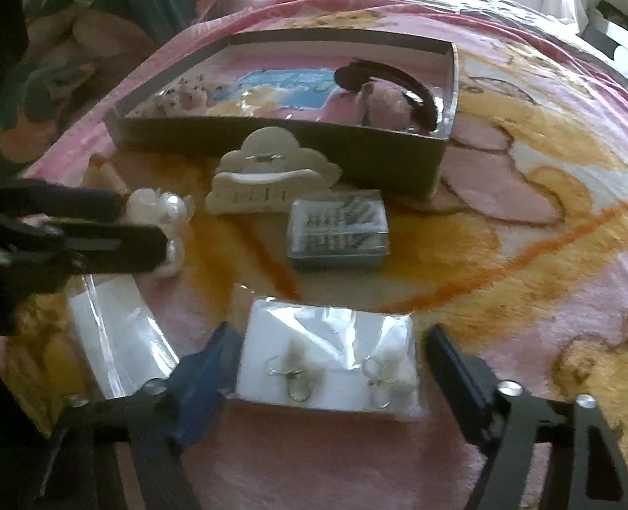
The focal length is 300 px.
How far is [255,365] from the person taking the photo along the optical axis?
96 millimetres

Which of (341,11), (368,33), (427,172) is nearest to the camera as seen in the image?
(427,172)

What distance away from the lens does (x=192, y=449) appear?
0.305 ft

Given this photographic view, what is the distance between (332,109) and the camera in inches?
8.34

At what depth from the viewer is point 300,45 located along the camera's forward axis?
0.30 meters

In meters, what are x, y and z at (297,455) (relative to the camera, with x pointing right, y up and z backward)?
(-0.007, -0.073, -0.090)

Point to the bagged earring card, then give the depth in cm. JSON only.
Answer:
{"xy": [331, 364], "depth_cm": 9.5}

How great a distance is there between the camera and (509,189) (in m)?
0.16

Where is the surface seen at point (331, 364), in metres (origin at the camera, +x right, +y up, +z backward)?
(0.006, -0.037, -0.096)

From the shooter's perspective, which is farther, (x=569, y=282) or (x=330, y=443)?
(x=569, y=282)

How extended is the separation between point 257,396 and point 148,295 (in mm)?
81

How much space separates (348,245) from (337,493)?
0.328 feet

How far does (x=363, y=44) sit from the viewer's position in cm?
27.2

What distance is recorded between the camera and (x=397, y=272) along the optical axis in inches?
5.15

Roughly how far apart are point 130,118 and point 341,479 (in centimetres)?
27.1

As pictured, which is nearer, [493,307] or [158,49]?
[493,307]

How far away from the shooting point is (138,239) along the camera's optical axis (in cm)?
8.8

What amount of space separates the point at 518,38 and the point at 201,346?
71.1 centimetres

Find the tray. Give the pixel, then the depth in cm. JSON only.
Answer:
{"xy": [287, 144], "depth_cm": 14.2}

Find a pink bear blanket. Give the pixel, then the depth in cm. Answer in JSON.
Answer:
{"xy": [551, 177], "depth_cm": 16.0}
